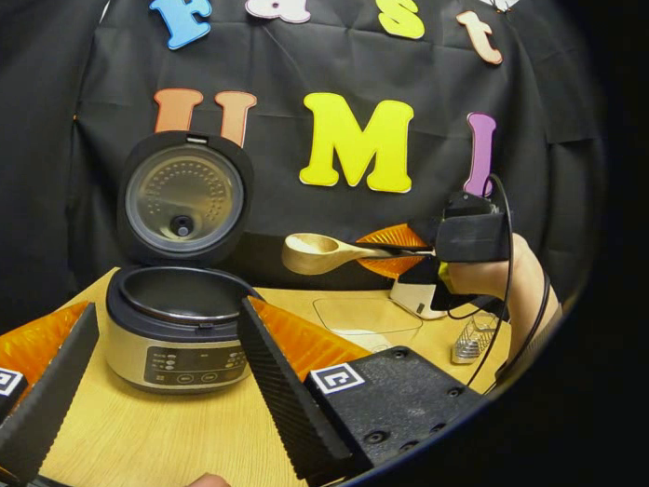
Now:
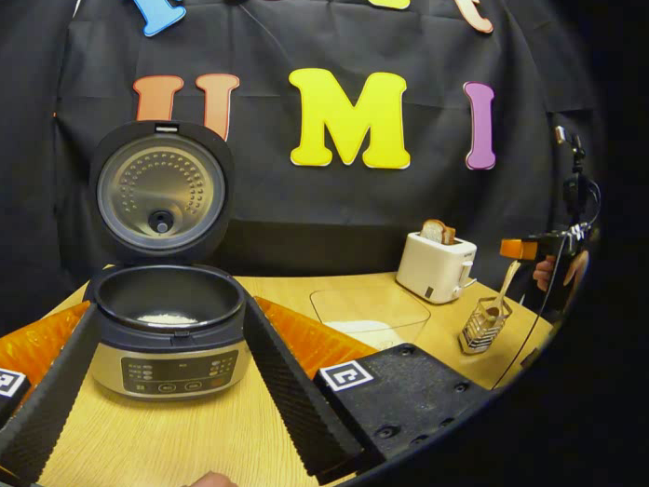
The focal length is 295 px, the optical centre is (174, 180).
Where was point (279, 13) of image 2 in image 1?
[299, 37]
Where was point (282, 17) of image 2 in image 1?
[302, 40]
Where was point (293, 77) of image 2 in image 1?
[308, 100]
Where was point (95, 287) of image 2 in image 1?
[119, 281]
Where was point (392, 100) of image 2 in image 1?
[399, 127]
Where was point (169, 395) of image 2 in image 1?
[185, 386]
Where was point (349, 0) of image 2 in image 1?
[367, 28]
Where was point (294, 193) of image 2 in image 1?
[300, 210]
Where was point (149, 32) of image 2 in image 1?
[173, 45]
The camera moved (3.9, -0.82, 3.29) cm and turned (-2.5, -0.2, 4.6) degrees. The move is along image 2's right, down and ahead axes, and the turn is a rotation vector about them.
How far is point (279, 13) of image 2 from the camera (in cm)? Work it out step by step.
In image 1: (299, 37)
Lens distortion: too large to triangulate
Depth by eye ≈ 67.4 cm
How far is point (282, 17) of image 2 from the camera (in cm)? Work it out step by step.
In image 1: (302, 40)
Lens distortion: too large to triangulate
Depth by eye ≈ 67.3 cm
